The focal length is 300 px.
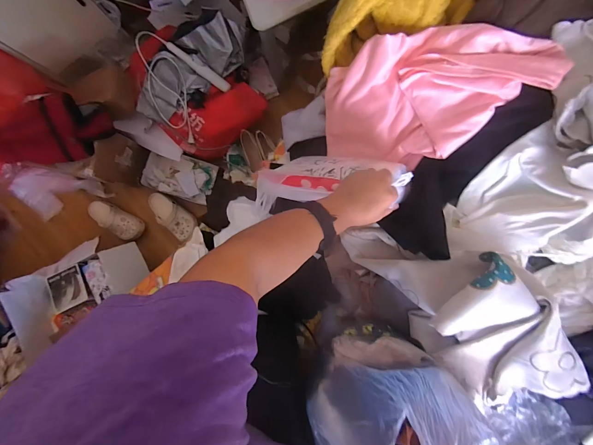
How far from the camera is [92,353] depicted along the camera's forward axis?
162mm

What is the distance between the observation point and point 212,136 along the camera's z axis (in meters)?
1.100

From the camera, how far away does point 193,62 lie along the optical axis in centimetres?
101.3

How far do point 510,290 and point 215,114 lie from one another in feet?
3.295

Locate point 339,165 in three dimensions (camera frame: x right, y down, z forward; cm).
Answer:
(7.8, -10.3, 54.0)

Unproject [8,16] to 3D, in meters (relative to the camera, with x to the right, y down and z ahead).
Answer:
(-0.853, -0.608, 0.877)

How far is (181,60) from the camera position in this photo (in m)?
1.004

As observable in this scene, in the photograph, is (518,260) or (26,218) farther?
(26,218)

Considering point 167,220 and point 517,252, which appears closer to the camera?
point 517,252

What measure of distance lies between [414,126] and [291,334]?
1.717ft

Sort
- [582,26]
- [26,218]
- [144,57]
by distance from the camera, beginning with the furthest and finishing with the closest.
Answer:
[26,218] → [144,57] → [582,26]

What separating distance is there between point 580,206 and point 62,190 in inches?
63.52

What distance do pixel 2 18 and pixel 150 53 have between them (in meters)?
0.394

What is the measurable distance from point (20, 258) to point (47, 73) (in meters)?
0.774

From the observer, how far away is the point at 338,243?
2.086 ft

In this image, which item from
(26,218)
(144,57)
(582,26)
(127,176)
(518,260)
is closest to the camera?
(582,26)

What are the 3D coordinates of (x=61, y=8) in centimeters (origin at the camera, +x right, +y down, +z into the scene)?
(-74.8, -67.9, 94.2)

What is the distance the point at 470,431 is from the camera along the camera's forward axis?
1.204 feet

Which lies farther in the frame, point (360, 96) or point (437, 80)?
point (360, 96)

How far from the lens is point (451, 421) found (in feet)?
1.184

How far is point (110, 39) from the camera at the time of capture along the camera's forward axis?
42.81 inches

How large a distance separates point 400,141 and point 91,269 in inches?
42.24

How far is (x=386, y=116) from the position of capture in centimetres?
55.7
